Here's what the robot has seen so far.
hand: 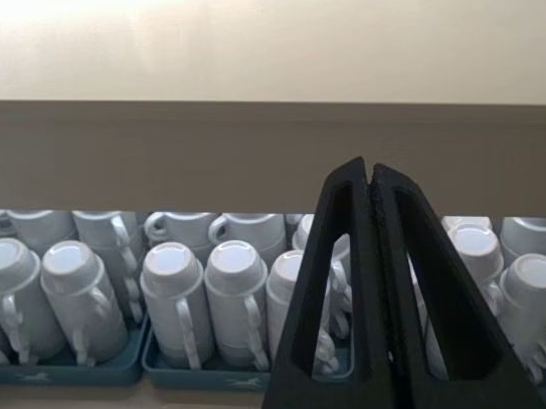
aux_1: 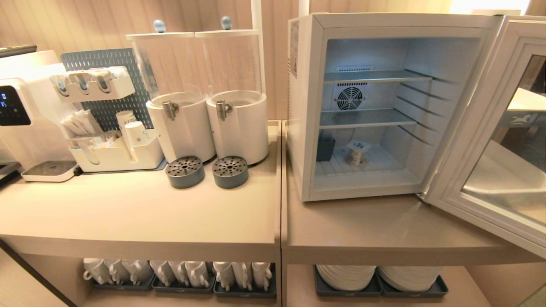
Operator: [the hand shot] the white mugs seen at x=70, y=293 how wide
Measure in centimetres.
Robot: 7.4 cm.
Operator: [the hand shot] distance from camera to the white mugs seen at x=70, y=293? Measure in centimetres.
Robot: 76.8 cm.
